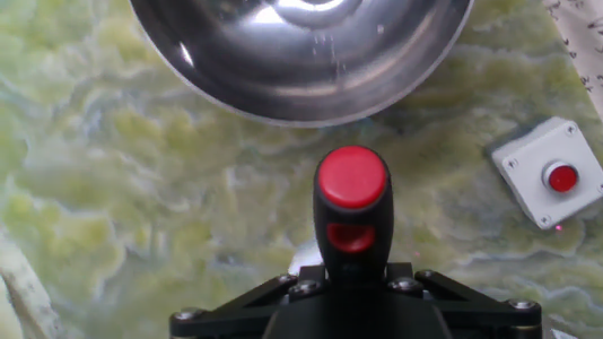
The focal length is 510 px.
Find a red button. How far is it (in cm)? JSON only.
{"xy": [562, 175], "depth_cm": 44.6}
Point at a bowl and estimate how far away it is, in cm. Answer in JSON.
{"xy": [302, 23], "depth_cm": 51.2}
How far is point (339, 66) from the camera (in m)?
0.494
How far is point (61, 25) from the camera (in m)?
0.524
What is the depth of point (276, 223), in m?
0.549
